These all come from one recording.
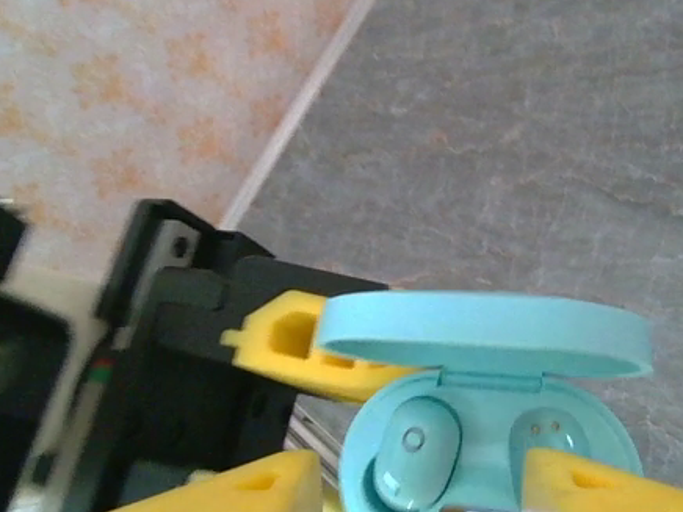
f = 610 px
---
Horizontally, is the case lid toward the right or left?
Right
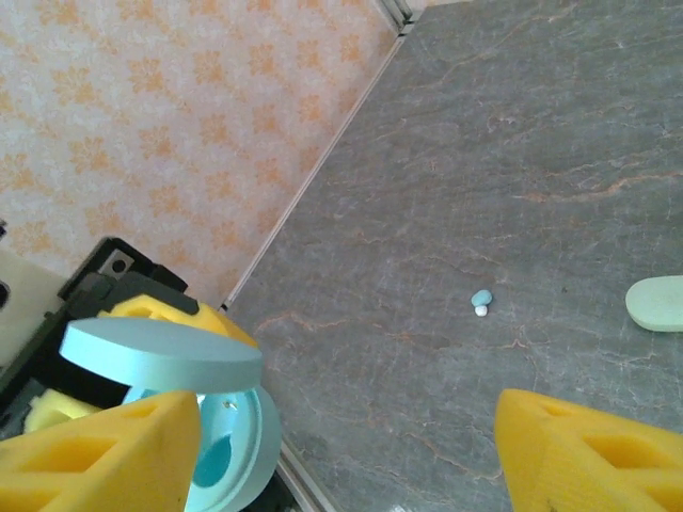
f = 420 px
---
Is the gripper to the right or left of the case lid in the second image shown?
Right
